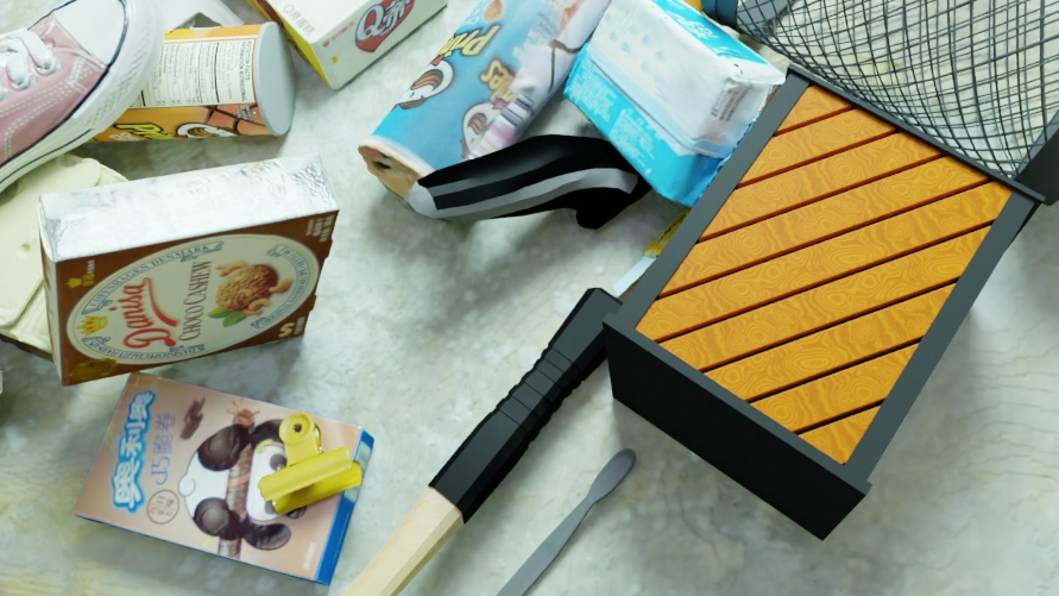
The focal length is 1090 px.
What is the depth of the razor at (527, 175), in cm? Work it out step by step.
Edges: (419, 178), (647, 192)
True size parallel to the image plane ≈ 13.7 cm
Apparent size = sqrt((647 - 419)^2 + (192 - 178)^2) = 228 px
Distance from the camera = focal length * true size / apparent size = 1090 * 13.7 / 228 = 65.5 cm
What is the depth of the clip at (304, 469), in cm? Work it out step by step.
Edges: (258, 488), (350, 451)
True size parallel to the image plane ≈ 5.4 cm
Apparent size = sqrt((350 - 258)^2 + (488 - 451)^2) = 99 px
Distance from the camera = focal length * true size / apparent size = 1090 * 5.4 / 99 = 59.5 cm
